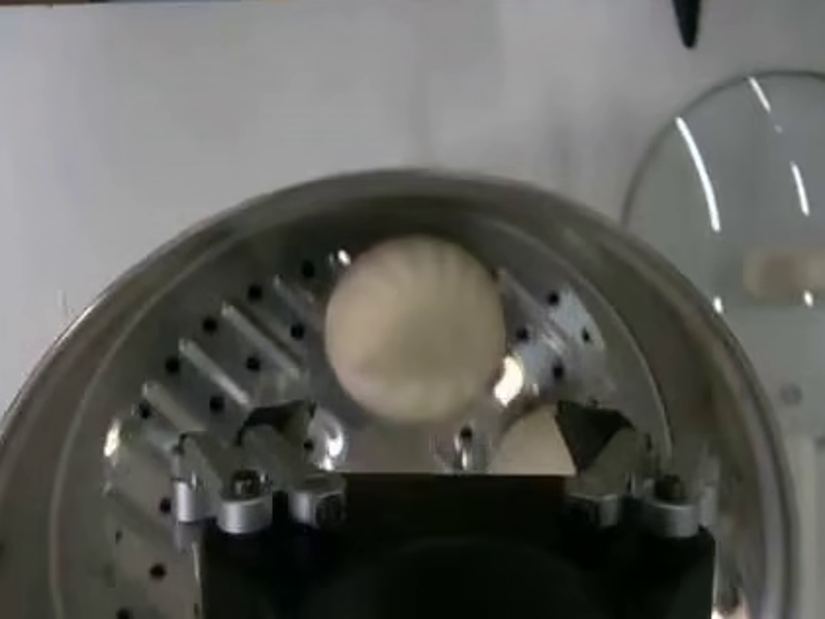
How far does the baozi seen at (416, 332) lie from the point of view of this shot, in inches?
approximately 9.7in
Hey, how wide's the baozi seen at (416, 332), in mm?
approximately 73mm
